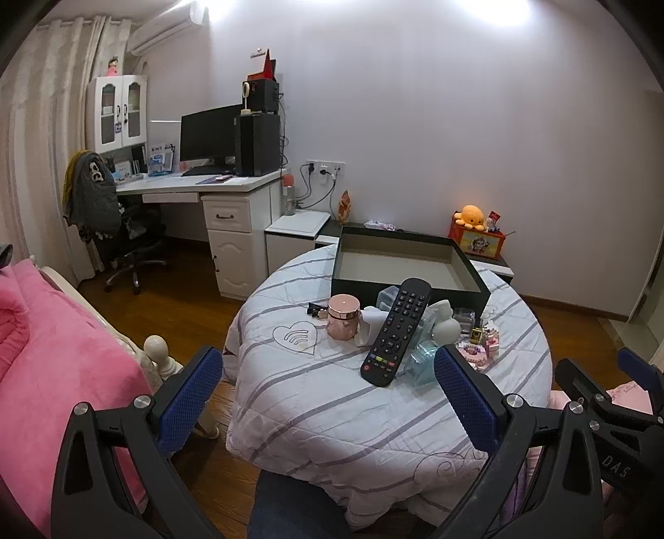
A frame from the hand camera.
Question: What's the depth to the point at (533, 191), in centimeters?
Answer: 123.2 cm

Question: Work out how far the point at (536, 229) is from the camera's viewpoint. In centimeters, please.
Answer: 134.3 cm

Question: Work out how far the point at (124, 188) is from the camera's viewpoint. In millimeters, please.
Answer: 1413 mm

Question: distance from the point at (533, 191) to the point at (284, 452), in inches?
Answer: 75.3 in

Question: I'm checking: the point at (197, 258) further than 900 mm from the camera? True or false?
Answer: True

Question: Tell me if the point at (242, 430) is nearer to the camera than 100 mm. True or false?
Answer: False

